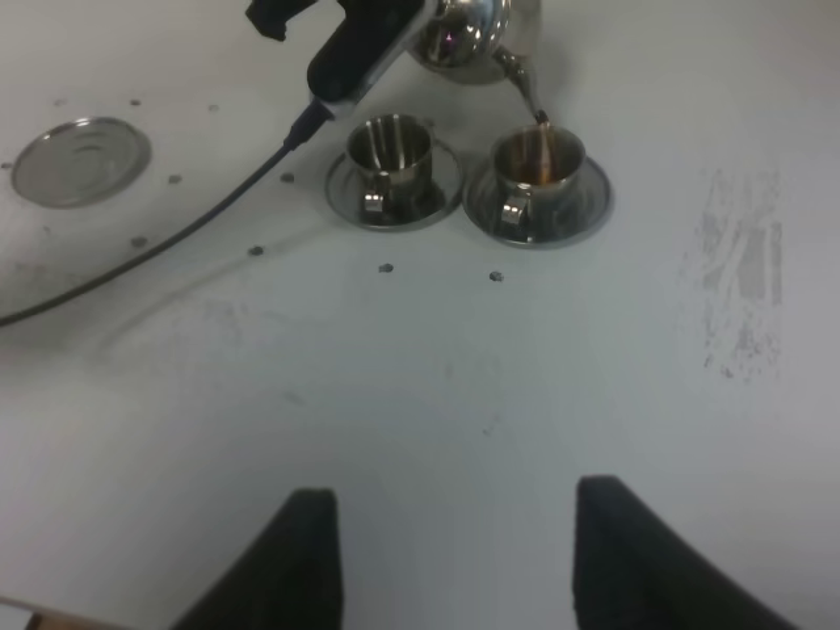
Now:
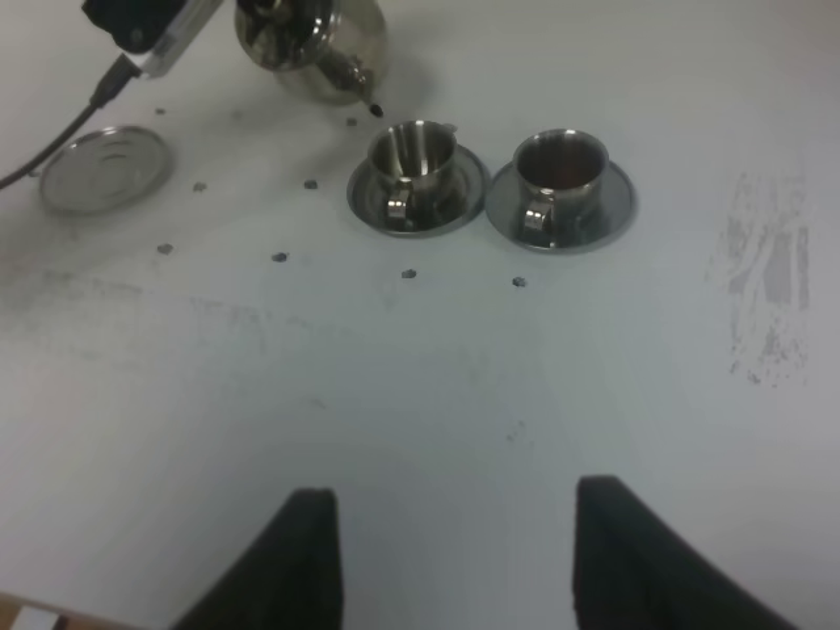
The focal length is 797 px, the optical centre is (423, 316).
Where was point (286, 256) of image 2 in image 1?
[263, 250]
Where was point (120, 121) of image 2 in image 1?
[94, 112]
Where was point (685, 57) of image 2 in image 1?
[662, 52]
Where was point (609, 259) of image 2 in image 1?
[586, 254]
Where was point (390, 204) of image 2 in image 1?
[367, 197]
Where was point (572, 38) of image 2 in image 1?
[550, 32]
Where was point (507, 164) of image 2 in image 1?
[484, 159]
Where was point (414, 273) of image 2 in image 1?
[391, 267]
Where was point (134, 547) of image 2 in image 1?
[109, 545]
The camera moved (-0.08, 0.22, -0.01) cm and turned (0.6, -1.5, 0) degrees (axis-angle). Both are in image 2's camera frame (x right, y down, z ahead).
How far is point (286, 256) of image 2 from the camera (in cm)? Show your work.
In image 1: (263, 250)
Lens distortion: small
Corrected for the turn = (263, 250) rotated by (-0.6, 1.5, 0) degrees = (285, 259)
Parallax in y = 259 - 256 = 3 px, too small to triangulate
Estimated depth ≈ 52.0 cm
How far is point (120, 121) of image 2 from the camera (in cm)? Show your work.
In image 1: (94, 112)
Lens distortion: small
Corrected for the turn = (94, 112) rotated by (-0.6, 1.5, 0) degrees = (119, 123)
Parallax in y = 123 - 121 = 2 px, too small to triangulate
Estimated depth ≈ 63.9 cm
